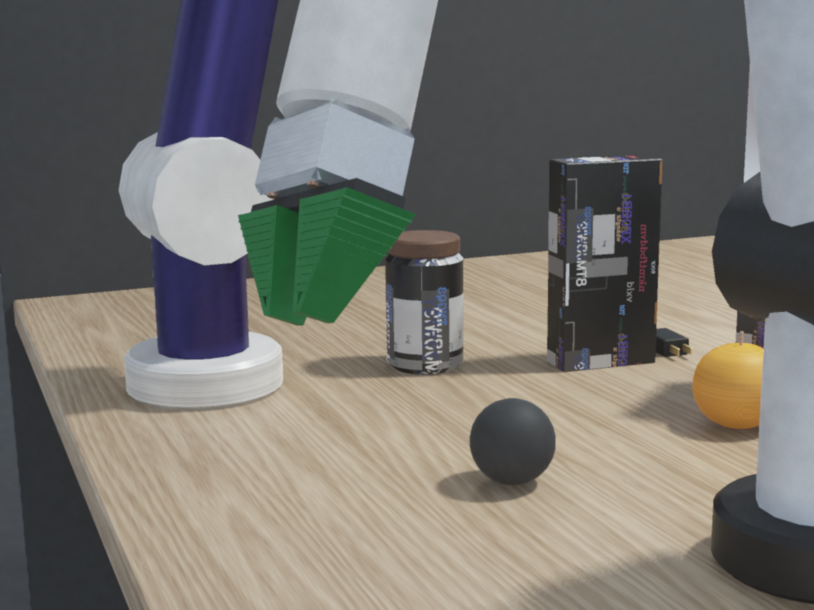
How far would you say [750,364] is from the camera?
0.87 m

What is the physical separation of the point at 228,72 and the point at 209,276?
161 mm

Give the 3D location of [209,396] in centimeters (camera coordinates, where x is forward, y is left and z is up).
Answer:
(95.6, 15.6, -7.2)

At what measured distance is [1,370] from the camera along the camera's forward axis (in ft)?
12.24

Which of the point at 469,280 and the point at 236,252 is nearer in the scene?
the point at 236,252

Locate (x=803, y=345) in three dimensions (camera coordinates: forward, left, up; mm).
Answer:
(624, -204, -21)

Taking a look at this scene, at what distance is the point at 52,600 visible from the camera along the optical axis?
4.745 feet

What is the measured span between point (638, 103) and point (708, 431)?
2.654ft

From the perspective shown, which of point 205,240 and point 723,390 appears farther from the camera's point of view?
point 205,240

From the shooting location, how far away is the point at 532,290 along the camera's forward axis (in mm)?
1374

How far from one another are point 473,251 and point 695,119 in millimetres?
368

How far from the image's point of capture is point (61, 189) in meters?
1.35

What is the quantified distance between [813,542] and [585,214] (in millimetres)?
452

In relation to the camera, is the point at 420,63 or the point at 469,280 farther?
the point at 469,280

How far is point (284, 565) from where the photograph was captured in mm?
683

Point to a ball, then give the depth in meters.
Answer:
(512,441), 0.767 meters

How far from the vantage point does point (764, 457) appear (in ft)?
2.16

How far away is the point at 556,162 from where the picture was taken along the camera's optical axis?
1.03m

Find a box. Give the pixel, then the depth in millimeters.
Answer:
(603,261), 1039 millimeters
